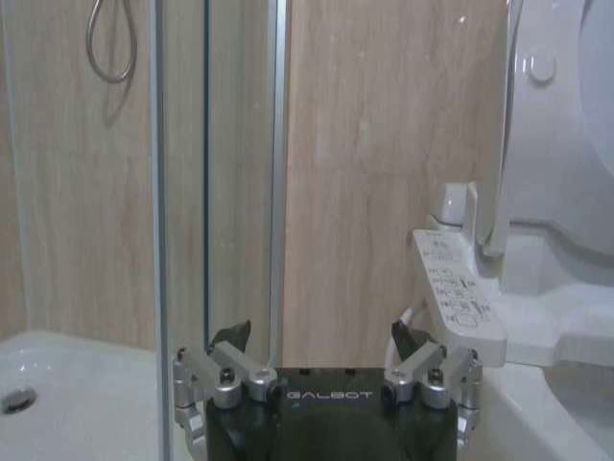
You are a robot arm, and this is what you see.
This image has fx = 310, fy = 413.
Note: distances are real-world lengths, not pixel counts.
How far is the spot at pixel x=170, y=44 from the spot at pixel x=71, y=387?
804 millimeters
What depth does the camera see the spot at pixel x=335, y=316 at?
784 millimeters
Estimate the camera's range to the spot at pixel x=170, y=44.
356 millimeters
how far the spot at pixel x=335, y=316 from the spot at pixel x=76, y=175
838 millimeters
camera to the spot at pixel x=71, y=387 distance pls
816 millimeters
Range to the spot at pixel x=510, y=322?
387 millimeters
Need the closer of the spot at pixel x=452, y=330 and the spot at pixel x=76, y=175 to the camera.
the spot at pixel x=452, y=330
